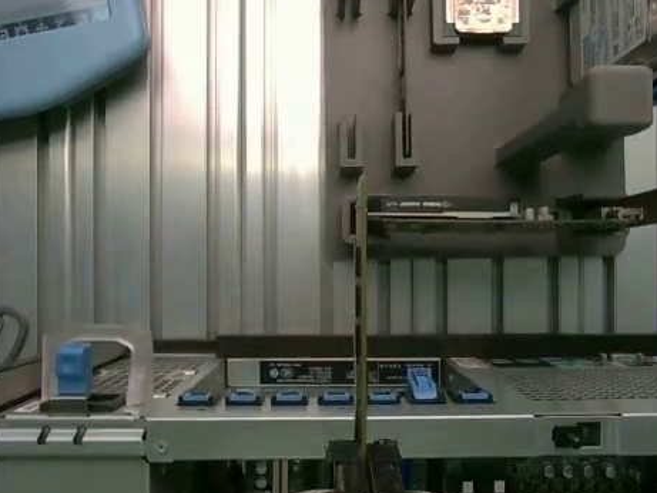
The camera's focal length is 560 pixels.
I need the actual distance from the spot at [312, 67] to the spot at [382, 183], not the on-screen one. -> 9.5 centimetres
Please report the distance between the lens and the spot at [473, 9]. -> 37.9 centimetres
i need the depth for the spot at [409, 60] -> 39.0 centimetres
Estimate depth: the spot at [382, 183]. -> 38.4 centimetres
Estimate depth: the spot at [234, 168]. -> 39.3 centimetres
Is the spot at [93, 24] at less than 60 centimetres from the camera? -> yes
